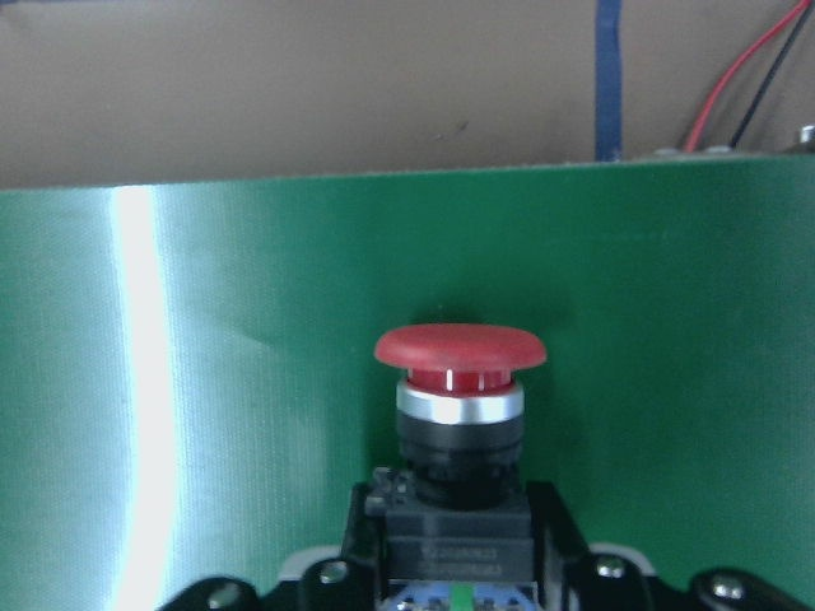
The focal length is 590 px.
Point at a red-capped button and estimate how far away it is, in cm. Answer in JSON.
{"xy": [448, 359], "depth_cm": 13.4}
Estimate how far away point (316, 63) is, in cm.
22.9
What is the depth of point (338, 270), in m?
0.161
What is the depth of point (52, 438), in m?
0.163
